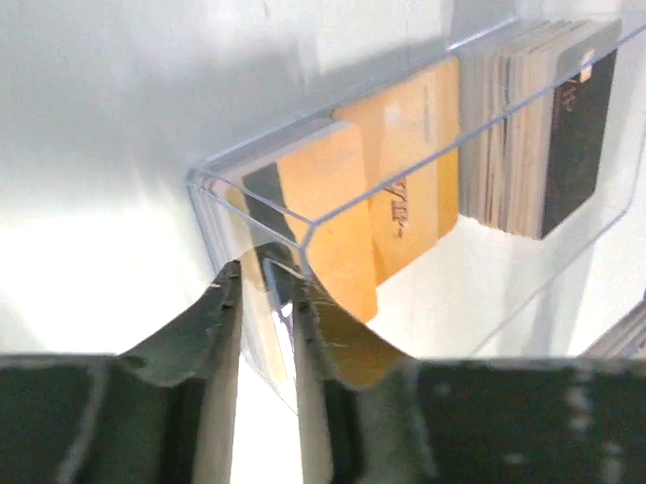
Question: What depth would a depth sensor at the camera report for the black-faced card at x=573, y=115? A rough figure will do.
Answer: 0.20 m

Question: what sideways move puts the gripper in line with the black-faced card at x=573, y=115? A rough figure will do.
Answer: right 0.13 m

